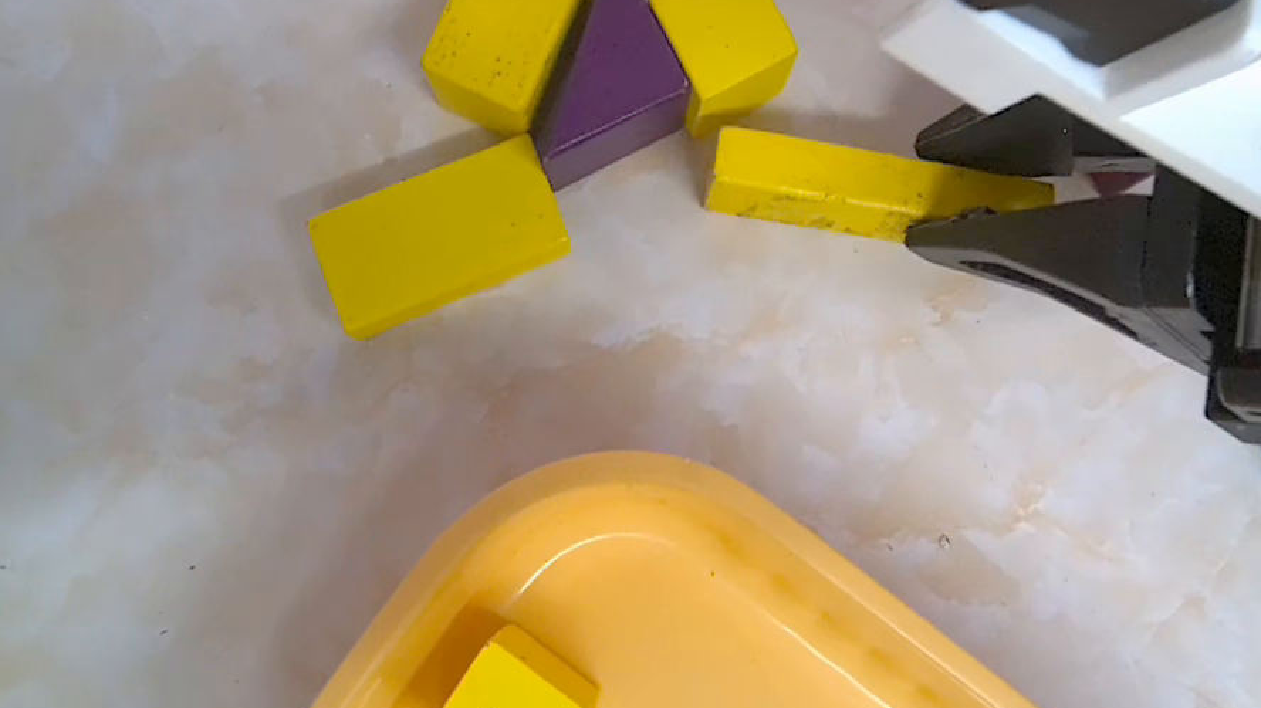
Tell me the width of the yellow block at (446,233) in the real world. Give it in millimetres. about 31 mm
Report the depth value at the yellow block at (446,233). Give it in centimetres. about 24.3 cm
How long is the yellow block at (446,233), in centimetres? about 6.0 cm
